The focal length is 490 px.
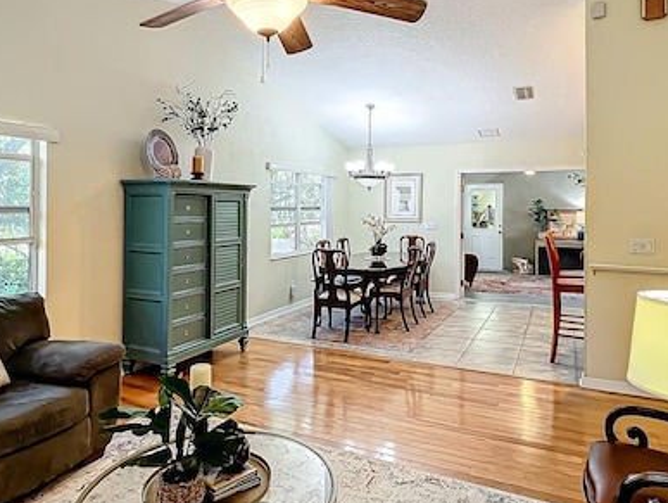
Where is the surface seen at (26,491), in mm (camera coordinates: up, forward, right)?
(-1128, 2494, -1458)

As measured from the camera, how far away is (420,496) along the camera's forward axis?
253cm

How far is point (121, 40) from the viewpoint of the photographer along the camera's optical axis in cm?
399

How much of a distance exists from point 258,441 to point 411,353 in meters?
2.80

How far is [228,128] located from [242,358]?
2423 millimetres

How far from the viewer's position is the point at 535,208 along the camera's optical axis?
10705 mm

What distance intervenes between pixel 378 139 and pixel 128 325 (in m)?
4.76

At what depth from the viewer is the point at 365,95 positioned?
605 centimetres

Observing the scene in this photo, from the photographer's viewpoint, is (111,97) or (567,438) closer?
(567,438)

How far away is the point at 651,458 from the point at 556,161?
5530mm

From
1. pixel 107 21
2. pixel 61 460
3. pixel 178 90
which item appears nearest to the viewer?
pixel 61 460

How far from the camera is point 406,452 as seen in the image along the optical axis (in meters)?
2.98

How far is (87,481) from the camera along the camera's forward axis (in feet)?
8.85

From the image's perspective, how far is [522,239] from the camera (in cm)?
1095

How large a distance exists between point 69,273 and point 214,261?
1.16 metres

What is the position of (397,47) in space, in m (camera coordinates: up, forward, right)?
(2.05, 4.78, 0.64)

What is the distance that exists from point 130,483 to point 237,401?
71 centimetres

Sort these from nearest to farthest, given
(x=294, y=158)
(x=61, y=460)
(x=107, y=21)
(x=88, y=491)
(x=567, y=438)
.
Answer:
1. (x=88, y=491)
2. (x=61, y=460)
3. (x=567, y=438)
4. (x=107, y=21)
5. (x=294, y=158)

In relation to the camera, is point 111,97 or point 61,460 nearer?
point 61,460

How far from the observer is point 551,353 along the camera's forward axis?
4652 millimetres

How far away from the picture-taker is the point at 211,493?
5.82 feet

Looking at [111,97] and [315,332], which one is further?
[315,332]

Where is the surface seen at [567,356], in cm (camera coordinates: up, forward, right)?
(-99, 477, 224)
